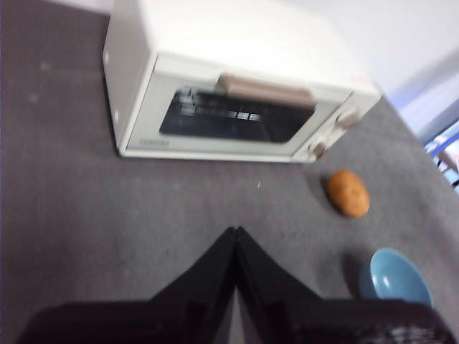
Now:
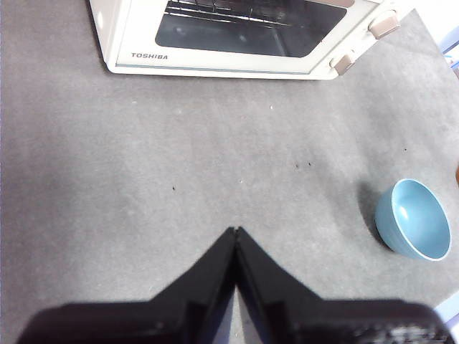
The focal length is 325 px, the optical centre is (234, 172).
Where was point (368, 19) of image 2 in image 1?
[336, 114]
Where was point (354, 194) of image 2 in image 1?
[338, 264]
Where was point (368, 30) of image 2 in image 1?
[337, 122]
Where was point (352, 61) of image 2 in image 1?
[327, 147]
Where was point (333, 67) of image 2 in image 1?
[312, 152]
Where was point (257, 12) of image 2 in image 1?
[245, 109]
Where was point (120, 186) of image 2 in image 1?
[120, 249]
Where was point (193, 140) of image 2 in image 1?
[188, 211]
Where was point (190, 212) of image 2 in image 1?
hidden
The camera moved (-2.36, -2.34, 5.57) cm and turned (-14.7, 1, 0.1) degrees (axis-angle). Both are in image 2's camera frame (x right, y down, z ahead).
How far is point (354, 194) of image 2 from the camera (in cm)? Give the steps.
In image 1: (338, 264)
Lens distortion: small
Corrected for the turn = (338, 264) rotated by (14.7, -1, -0.1) degrees = (328, 178)
Parallax in x = 328 - 354 = -26 px
Pixels from centre = 328 - 234 = 94 px
Depth = (focal length * move right - pixels from centre * move ahead) / parallax = (325 * (-2.36) - 94 * 5.57) / (-26) = (-767 - 523.58) / (-26) = -1290.58 / (-26) = 49.6 cm
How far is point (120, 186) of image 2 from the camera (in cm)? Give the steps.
In image 1: (120, 249)
Lens distortion: small
Corrected for the turn = (120, 249) rotated by (14.7, -1, -0.1) degrees = (117, 165)
Parallax in y = 165 - 186 = -21 px
Pixels from centre = 165 - 172 = -7 px
Depth = (focal length * move down - pixels from centre * move ahead) / parallax = (325 * (-2.34) - (-7) * 5.57) / (-21) = (-760.5 - (-38.99)) / (-21) = -721.51 / (-21) = 34.4 cm
